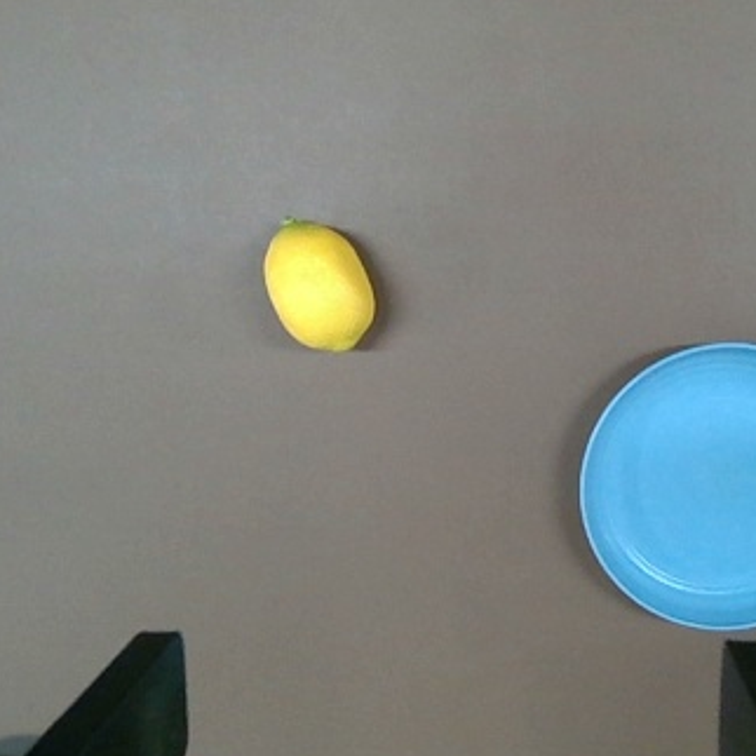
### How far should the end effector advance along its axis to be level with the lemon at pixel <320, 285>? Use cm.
41.1 cm

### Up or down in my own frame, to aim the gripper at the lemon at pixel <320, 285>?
up

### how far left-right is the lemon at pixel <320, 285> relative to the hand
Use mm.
110 mm to the left

